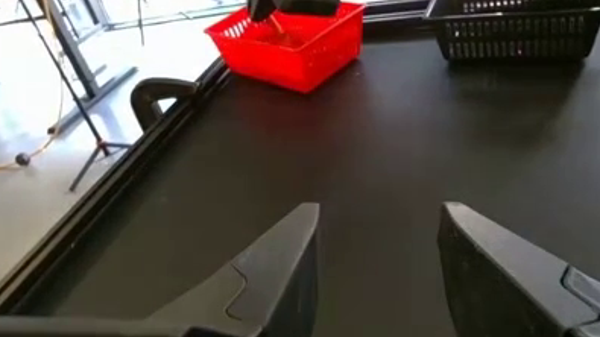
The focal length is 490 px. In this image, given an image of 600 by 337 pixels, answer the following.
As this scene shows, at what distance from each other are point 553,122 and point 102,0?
12.883 ft

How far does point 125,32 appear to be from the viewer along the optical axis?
12.371 ft

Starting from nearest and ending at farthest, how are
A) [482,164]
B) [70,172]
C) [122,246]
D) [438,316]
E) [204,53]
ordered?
[438,316]
[482,164]
[122,246]
[70,172]
[204,53]

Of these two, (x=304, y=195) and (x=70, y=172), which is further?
(x=70, y=172)

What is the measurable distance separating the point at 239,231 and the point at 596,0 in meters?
0.388

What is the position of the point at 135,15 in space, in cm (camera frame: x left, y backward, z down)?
(122.3, -365.0, -114.2)

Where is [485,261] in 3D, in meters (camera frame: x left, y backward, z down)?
(-0.029, -0.076, 0.015)

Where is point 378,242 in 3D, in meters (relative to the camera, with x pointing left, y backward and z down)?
(-0.050, -0.311, 0.046)

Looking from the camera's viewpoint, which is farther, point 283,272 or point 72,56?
point 72,56

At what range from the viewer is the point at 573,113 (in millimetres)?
365

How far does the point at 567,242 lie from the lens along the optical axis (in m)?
0.274

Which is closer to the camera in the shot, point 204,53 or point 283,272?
point 283,272

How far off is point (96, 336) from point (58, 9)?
2.951m

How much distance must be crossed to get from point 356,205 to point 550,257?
10.60 inches

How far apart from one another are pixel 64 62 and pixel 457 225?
131.01 inches

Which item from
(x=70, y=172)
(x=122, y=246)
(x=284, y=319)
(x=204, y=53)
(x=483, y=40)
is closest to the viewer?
(x=284, y=319)

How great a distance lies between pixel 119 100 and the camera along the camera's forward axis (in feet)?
9.223

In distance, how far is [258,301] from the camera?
66mm

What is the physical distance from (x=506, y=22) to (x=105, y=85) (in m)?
2.927

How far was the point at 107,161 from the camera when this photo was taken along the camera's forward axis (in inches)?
90.38

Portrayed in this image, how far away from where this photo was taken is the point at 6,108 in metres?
3.173

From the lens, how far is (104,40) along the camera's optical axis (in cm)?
370.9

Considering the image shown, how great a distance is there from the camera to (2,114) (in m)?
3.115
